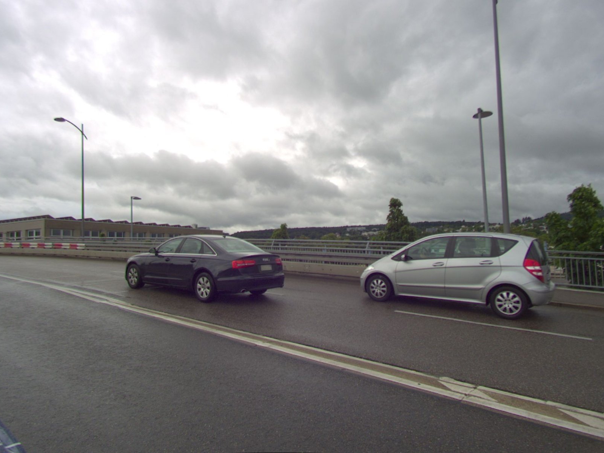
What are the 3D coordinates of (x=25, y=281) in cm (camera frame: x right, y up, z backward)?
(-880, -169, -1146)

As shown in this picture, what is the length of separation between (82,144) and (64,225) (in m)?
40.2

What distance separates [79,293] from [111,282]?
223cm

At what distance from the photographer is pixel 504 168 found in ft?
32.5

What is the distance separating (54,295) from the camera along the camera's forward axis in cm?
863

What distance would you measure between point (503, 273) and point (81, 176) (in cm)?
2539

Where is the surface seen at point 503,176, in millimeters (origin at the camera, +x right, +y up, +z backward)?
(5143, 1234, -9955)

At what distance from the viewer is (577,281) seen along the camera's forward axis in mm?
6500

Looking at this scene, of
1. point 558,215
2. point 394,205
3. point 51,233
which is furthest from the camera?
point 51,233

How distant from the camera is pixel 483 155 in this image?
43.9 ft

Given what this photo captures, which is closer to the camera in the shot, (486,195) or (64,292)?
(64,292)

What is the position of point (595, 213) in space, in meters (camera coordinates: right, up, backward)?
(8.29, 0.36, -11.18)

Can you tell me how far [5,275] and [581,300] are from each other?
1670cm

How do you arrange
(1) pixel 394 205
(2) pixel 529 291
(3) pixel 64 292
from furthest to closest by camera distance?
(1) pixel 394 205 > (3) pixel 64 292 > (2) pixel 529 291

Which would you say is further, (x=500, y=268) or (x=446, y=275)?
(x=446, y=275)

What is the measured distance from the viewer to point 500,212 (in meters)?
9.85

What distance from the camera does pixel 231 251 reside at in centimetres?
763

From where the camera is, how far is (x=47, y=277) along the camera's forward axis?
12.5 metres

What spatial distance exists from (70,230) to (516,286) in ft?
214

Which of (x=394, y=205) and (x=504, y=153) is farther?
(x=394, y=205)

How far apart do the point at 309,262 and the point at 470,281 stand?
3.13m

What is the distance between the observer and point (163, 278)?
29.3 ft

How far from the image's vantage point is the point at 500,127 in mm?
9980
